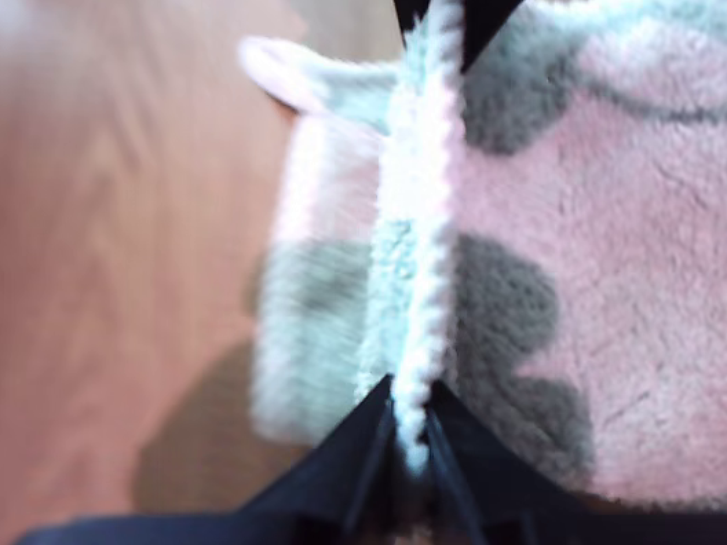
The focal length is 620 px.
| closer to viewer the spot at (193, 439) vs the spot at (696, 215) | spot at (696, 215) |
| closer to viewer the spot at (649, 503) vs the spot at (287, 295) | spot at (649, 503) |
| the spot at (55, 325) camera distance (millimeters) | 245 |
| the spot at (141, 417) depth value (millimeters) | 227 |
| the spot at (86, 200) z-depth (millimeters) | 252 |
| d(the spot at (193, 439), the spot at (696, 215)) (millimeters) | 176 |
